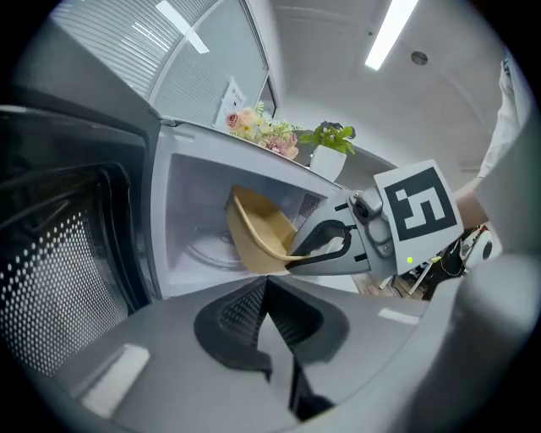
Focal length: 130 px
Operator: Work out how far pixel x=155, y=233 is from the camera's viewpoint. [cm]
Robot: 10.7 cm
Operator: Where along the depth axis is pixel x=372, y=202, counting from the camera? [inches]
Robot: 4.0 in
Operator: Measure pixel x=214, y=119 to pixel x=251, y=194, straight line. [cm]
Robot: 93.2 cm
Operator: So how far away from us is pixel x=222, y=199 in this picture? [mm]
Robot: 408 mm
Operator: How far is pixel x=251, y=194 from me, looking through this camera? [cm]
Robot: 24.7 cm
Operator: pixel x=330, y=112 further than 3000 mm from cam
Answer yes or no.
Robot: No
